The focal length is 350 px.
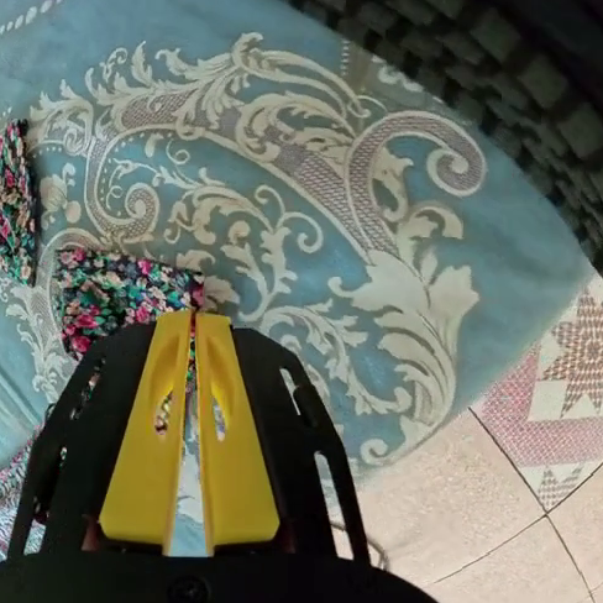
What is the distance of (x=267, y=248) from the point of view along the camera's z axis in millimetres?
194

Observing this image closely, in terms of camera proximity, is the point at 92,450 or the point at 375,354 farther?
the point at 375,354

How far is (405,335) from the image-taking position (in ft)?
0.618

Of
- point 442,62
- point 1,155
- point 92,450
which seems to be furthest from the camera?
point 1,155

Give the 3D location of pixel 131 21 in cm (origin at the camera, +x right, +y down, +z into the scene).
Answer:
(-10.2, -20.5, 18.4)

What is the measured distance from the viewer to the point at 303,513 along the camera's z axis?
0.205ft

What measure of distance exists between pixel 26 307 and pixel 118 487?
0.893 feet

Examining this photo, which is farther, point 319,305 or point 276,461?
point 319,305

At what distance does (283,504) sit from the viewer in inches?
2.49

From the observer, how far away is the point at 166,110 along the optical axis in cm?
19.1

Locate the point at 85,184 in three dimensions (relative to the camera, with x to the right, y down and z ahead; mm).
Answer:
(-148, -88, 209)

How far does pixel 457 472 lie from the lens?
0.735 meters

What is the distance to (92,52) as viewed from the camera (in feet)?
0.631

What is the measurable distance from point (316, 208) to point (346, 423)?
121 mm

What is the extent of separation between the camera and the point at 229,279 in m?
0.202

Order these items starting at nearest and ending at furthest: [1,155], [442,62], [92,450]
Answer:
1. [92,450]
2. [442,62]
3. [1,155]

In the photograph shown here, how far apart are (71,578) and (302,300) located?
17.0 centimetres

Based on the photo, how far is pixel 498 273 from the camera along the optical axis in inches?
6.91

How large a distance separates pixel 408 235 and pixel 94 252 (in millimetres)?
196

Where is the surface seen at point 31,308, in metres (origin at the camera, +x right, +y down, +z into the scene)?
(-0.227, 0.002, 0.235)

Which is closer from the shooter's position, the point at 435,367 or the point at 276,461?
the point at 276,461

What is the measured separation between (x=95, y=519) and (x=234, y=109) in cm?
20.6

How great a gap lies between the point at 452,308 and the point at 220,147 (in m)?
0.153
